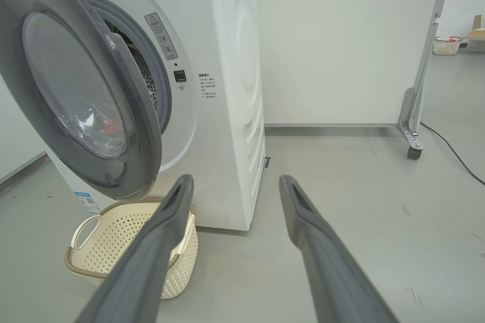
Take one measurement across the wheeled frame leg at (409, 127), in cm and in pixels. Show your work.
Real size ≈ 26.3 cm
Endpoints: (405, 95), (413, 159)
Size in the image = √((413 - 405)² + (159 - 95)²) = 64 px
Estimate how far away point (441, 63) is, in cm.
188.4
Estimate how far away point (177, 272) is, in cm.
48.0
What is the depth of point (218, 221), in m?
0.638
